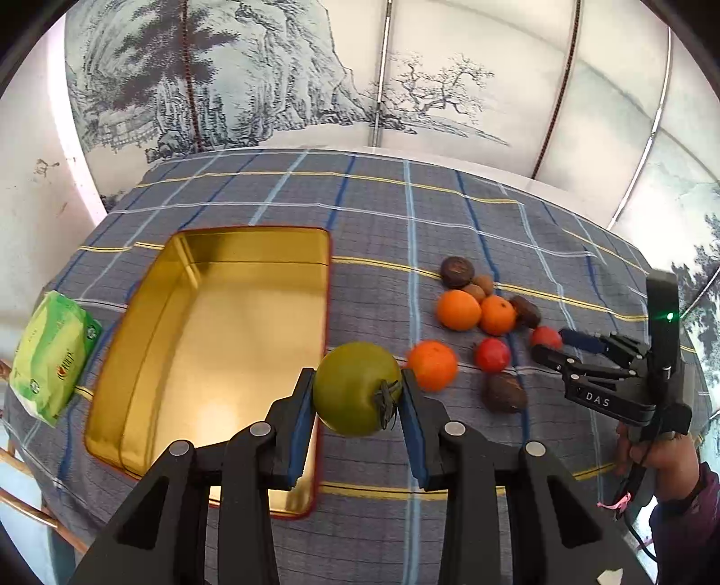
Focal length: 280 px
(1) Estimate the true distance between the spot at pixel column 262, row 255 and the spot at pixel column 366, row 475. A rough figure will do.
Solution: 23cm
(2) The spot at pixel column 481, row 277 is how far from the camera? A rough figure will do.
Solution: 27cm
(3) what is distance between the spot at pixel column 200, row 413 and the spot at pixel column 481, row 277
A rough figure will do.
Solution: 29cm
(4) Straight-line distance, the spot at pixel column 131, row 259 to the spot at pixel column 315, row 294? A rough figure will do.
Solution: 27cm
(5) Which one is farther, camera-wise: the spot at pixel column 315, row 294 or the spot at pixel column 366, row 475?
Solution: The spot at pixel column 315, row 294
